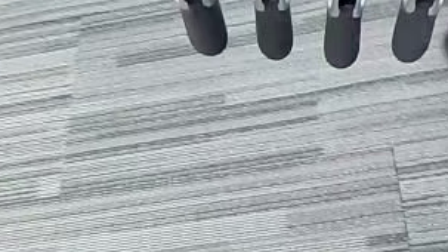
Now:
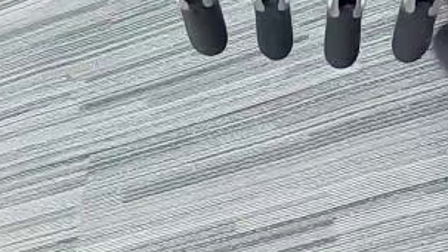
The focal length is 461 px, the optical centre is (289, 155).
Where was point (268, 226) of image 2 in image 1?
[256, 101]
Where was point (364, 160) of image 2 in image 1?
hidden
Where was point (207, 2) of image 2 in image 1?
on the gripper
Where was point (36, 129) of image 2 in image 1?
out of view
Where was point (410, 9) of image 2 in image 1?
on the gripper
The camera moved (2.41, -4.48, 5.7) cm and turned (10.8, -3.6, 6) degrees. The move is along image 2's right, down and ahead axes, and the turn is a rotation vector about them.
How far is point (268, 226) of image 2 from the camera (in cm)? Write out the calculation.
In image 1: (256, 101)
Lens distortion: small
Without the rotation = (256, 101) rotated by (-10.8, 3.6, -6) degrees = (284, 190)
Disparity in y = 190 - 226 = -36 px
Pixels from centre = 190 - 155 = 35 px
Depth = (focal length * move down - pixels from centre * move ahead) / disparity = (461 * (-4.48) - 35 * 5.7) / (-36) = (-2065.28 - 199.5) / (-36) = -2264.78 / (-36) = 62.9 cm
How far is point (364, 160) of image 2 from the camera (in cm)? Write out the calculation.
In image 1: hidden, so can't triangulate
Depth ~ 64.7 cm
